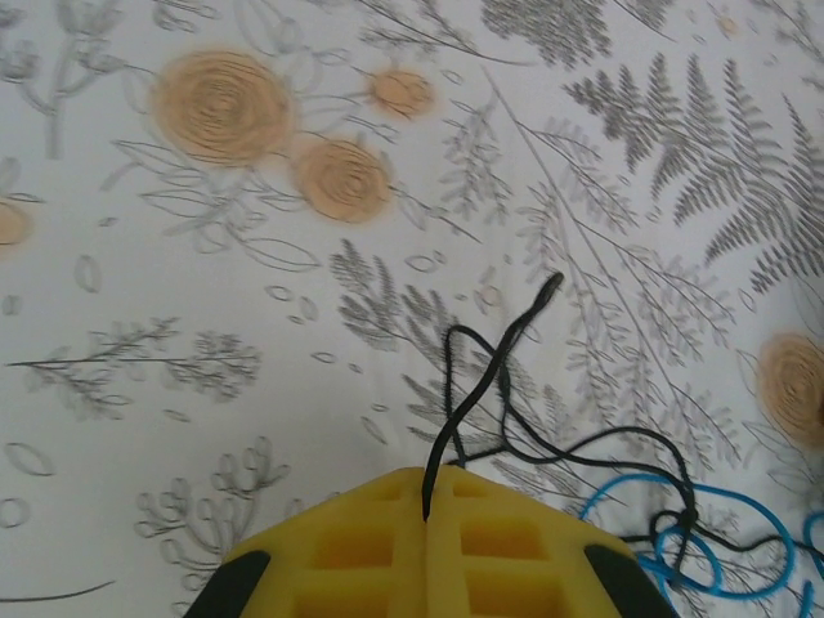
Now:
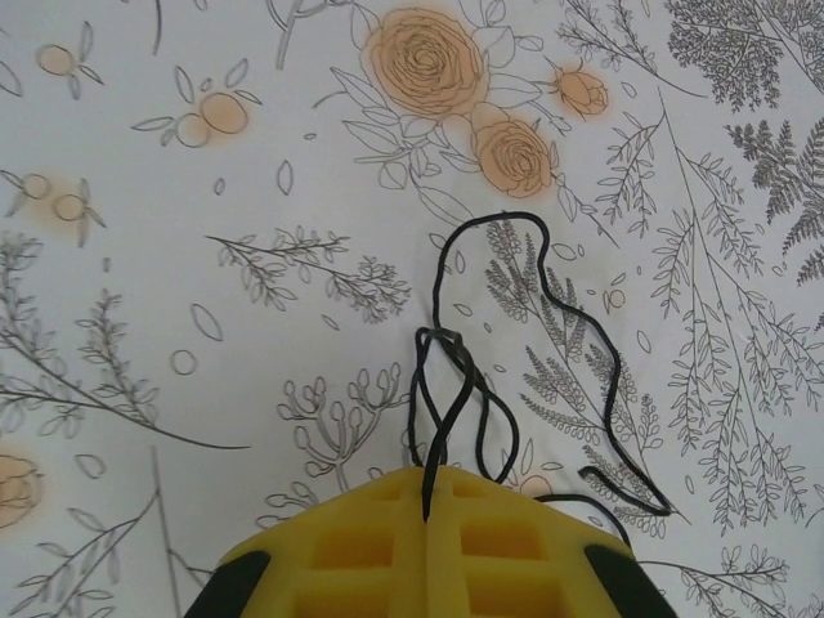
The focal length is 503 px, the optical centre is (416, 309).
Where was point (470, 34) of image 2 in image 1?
[264, 64]
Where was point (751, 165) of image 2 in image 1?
[598, 119]
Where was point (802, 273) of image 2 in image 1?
[678, 213]
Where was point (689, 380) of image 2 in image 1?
[588, 357]
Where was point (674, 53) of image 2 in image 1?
[490, 27]
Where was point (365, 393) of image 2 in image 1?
[233, 480]
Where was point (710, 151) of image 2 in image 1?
[552, 116]
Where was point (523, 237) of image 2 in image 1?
[372, 261]
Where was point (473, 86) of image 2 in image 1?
[280, 119]
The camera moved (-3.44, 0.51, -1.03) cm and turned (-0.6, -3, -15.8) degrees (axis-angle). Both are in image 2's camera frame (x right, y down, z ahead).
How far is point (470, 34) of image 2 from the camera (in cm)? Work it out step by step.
In image 1: (264, 64)
Lens distortion: small
Corrected for the turn = (264, 64) rotated by (0.6, 3, 15.8) degrees = (364, 32)
Disparity in x = 364 - 470 = -106 px
Pixels from centre = 364 - 416 = -52 px
Depth = (focal length * move right - pixels from centre * move ahead) / disparity = (503 * (-3.44) - (-52) * (-1.03)) / (-106) = (-1730.32 - 53.56) / (-106) = -1783.88 / (-106) = 16.8 cm
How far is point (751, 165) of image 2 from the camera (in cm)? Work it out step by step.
In image 1: (598, 119)
Lens distortion: small
Corrected for the turn = (598, 119) rotated by (0.6, 3, 15.8) degrees = (676, 171)
Disparity in x = 676 - 751 = -75 px
Pixels from centre = 676 - 416 = 260 px
Depth = (focal length * move right - pixels from centre * move ahead) / disparity = (503 * (-3.44) - 260 * (-1.03)) / (-75) = (-1730.32 - (-267.8)) / (-75) = -1462.52 / (-75) = 19.5 cm
